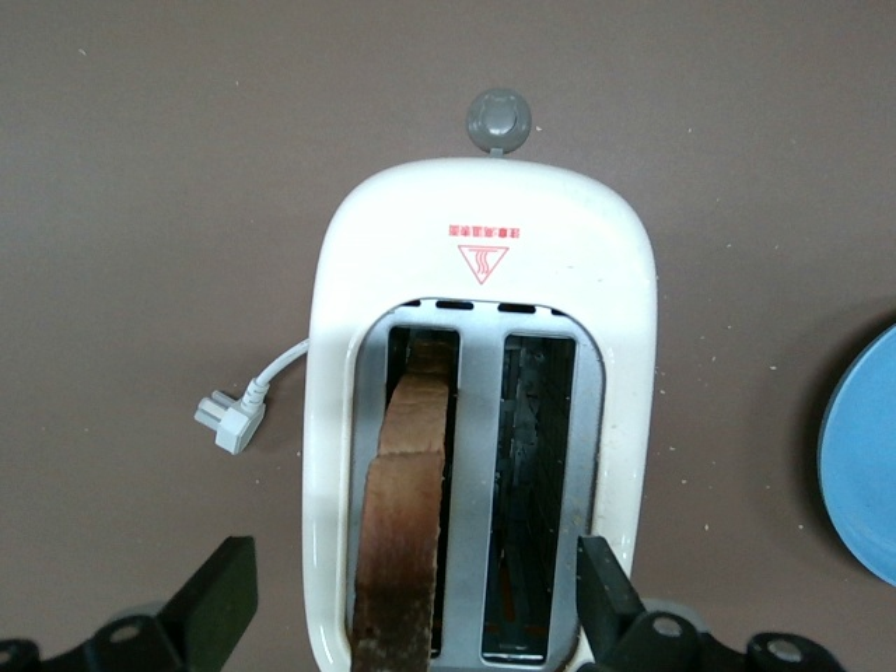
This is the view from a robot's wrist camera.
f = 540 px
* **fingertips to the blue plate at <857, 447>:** 32.9 centimeters
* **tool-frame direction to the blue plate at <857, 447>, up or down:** down
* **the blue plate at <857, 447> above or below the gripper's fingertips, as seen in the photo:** above
